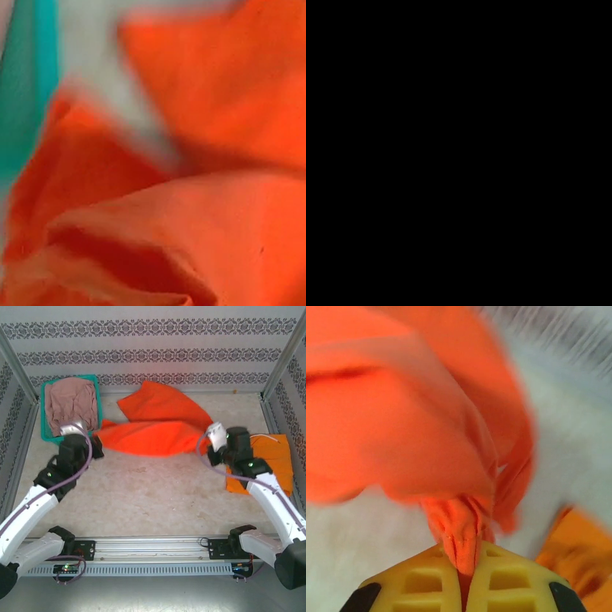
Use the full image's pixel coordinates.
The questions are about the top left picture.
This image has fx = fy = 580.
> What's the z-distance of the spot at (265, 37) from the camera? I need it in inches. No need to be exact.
22 inches.
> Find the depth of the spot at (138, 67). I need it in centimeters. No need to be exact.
51 centimeters.
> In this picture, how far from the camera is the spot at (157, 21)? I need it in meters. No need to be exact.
0.54 meters.
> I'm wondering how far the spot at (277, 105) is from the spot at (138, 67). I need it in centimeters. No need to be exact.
13 centimeters.
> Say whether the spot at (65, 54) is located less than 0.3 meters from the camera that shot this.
No.
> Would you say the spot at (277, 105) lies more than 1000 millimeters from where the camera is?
No.
